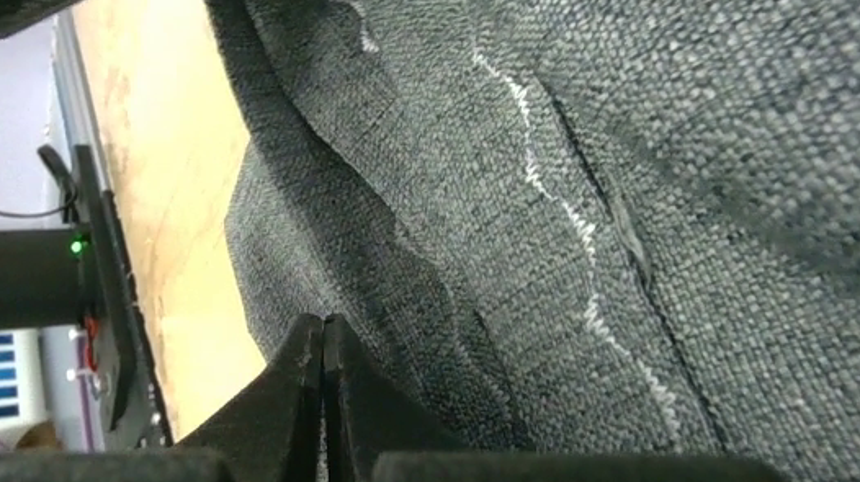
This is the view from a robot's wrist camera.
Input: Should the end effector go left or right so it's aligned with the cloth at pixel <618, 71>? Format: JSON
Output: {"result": "right"}
